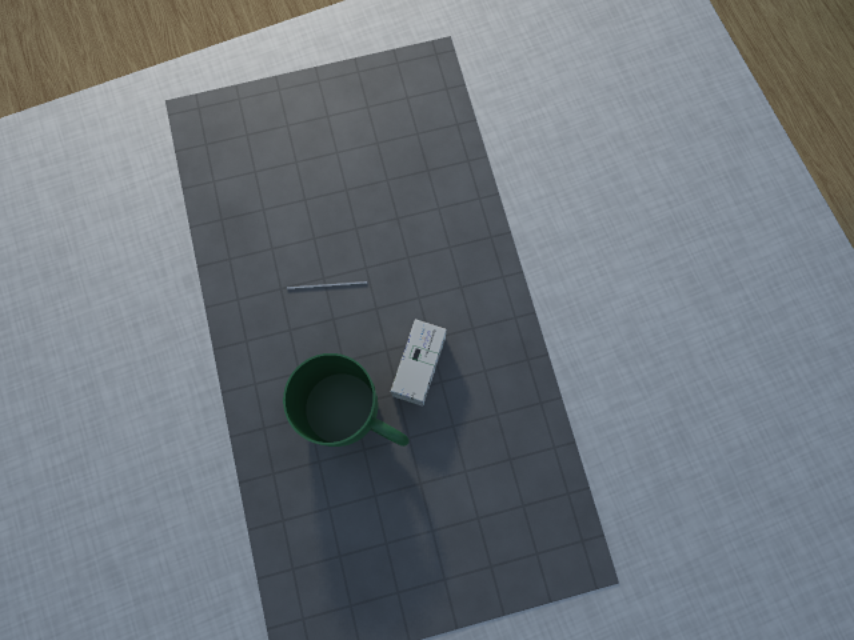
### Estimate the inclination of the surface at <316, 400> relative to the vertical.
89 deg

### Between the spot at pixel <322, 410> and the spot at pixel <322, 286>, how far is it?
12.6 centimetres

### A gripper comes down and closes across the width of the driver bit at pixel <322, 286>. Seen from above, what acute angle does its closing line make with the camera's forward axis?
4 deg

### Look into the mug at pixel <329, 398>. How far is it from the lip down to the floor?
8.4 centimetres

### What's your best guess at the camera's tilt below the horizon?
77 deg

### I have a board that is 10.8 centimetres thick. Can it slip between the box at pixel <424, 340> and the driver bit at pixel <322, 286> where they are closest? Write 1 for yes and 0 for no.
0

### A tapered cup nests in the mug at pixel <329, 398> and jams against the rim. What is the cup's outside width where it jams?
7.5 centimetres

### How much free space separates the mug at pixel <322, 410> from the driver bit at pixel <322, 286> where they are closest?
8.8 centimetres

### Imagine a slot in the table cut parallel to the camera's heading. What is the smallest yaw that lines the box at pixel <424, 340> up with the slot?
17 deg

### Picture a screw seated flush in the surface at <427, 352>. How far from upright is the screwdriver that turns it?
0 deg

